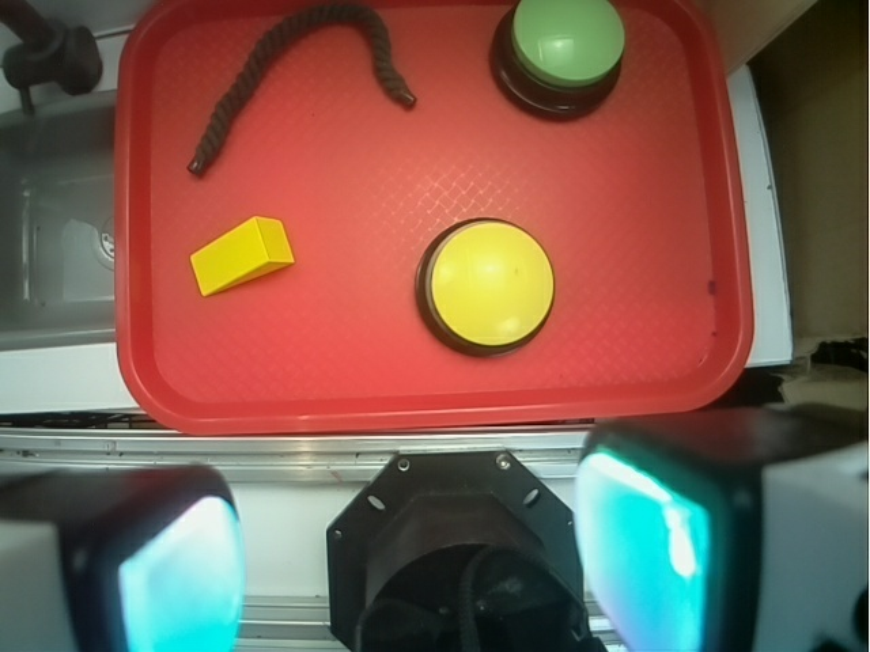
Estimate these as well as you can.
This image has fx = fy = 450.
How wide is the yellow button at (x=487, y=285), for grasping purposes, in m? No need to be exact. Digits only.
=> 0.08
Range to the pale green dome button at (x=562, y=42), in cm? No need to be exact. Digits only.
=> 28
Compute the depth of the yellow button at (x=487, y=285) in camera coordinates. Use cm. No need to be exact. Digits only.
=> 27
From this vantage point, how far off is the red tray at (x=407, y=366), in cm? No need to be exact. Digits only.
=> 30
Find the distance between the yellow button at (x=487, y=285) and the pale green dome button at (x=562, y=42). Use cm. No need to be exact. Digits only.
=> 17
